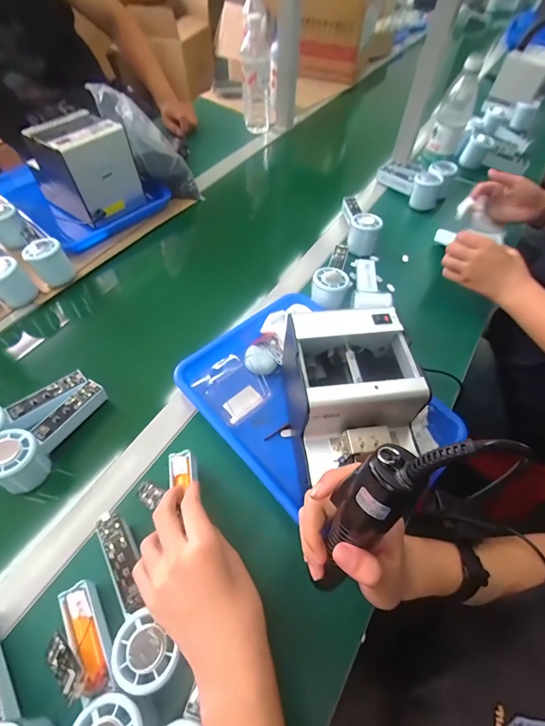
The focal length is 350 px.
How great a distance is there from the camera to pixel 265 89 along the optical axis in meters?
0.86

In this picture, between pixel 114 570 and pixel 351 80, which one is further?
pixel 351 80

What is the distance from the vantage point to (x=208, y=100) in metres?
1.10

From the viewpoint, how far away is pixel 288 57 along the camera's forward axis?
0.84 metres

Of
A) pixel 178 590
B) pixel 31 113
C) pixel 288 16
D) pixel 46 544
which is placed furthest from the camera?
pixel 31 113

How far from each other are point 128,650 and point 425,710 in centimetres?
28.1

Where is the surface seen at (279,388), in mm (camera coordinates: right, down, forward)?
(10, 36, 490)

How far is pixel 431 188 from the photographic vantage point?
73.7 cm

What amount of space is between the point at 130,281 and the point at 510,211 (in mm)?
819

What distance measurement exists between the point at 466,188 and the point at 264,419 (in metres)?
0.75

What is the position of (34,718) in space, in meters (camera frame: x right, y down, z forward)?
(-0.206, 0.309, 0.301)

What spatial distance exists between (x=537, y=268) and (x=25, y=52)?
4.016 feet

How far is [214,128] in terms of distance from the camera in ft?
3.82

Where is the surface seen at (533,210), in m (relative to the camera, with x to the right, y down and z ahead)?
(0.509, -0.297, 0.675)

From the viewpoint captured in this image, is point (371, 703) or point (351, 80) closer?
point (371, 703)

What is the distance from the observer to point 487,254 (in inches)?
21.19

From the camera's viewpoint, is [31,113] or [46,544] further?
[31,113]

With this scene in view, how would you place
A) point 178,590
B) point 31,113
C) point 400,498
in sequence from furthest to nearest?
point 31,113 → point 178,590 → point 400,498

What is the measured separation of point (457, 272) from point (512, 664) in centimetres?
50.1

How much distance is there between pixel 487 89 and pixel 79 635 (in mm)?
2223

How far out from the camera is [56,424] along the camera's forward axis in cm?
43.0

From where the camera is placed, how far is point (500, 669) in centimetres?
29.1

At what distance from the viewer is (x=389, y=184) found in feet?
2.64
